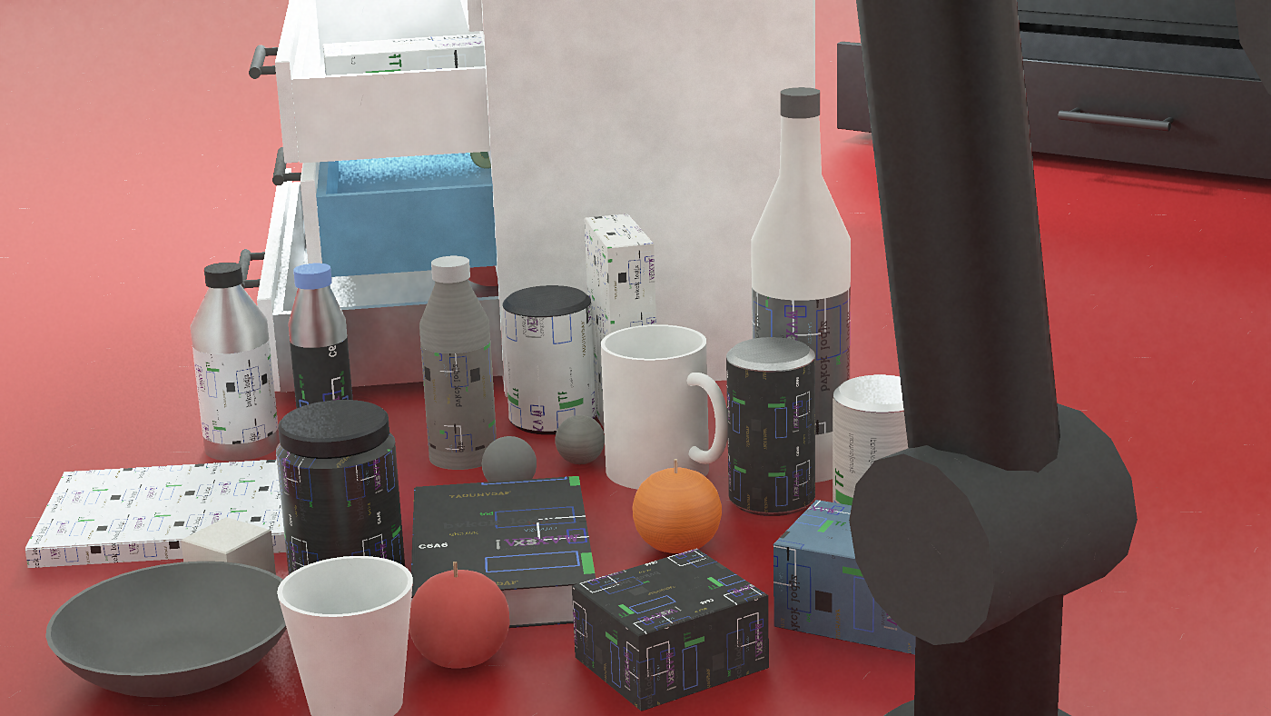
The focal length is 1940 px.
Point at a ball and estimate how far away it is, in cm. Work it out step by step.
Location: (579, 439)
Endpoints: (556, 439), (604, 439)
Apparent span = 604 - 556 = 48 px
Actual span ≈ 3.8 cm
Depth = focal length * actual span / apparent span = 1940 * 3.8 / 48 = 153.6 cm
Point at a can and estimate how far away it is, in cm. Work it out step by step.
Location: (548, 357)
Endpoints: (546, 285), (552, 433)
Apparent span = sqrt((552 - 546)^2 + (433 - 285)^2) = 148 px
Actual span ≈ 12.4 cm
Depth = focal length * actual span / apparent span = 1940 * 12.4 / 148 = 162.5 cm
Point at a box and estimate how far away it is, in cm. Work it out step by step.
Location: (670, 628)
Endpoints: (576, 657), (767, 600)
Apparent span = sqrt((767 - 576)^2 + (657 - 600)^2) = 199 px
Actual span ≈ 13.0 cm
Depth = focal length * actual span / apparent span = 1940 * 13.0 / 199 = 126.7 cm
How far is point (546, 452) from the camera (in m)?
1.585
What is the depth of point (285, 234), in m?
1.913
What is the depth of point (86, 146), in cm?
266.6
